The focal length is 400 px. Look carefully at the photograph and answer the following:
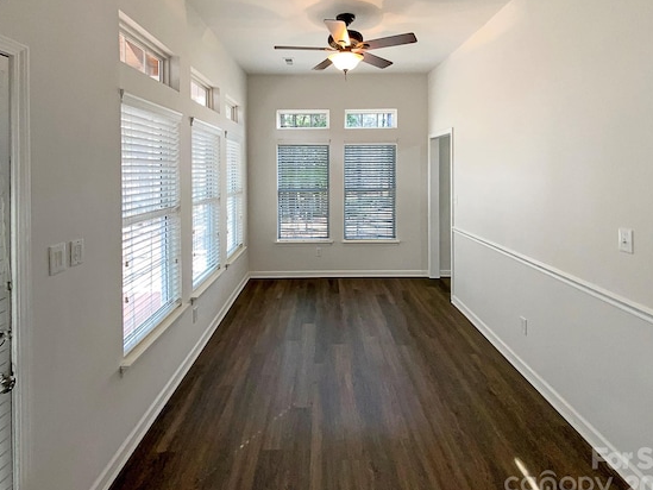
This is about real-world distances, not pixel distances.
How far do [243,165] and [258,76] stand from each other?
142cm

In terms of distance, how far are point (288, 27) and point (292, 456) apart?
12.3 ft

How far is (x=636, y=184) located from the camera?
1.98 meters

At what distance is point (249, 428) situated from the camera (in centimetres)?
254

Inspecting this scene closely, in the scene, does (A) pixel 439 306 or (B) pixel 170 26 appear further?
(A) pixel 439 306

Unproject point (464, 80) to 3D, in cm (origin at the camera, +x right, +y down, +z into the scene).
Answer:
(157, -188, 448)

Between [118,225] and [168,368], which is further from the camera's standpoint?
[168,368]

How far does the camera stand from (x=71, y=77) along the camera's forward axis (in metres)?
1.75

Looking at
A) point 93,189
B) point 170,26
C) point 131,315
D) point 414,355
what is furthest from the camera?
point 414,355

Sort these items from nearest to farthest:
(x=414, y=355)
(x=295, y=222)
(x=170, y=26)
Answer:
(x=170, y=26) → (x=414, y=355) → (x=295, y=222)

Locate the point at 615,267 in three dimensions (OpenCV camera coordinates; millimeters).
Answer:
(1578, 118, 2162)

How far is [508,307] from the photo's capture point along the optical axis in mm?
3509

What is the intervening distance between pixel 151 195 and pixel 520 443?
2.77 m

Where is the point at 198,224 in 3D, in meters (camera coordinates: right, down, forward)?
(-1.19, -0.20, 3.76)

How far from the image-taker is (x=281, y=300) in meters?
5.25

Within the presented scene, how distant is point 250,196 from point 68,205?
4587 millimetres

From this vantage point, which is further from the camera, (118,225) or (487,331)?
(487,331)

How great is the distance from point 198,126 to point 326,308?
2.55m

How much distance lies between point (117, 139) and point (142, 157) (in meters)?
0.37

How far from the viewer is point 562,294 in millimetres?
2681

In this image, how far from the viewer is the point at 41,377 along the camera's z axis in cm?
159

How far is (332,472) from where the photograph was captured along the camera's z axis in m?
2.16

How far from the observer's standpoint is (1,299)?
4.63 ft
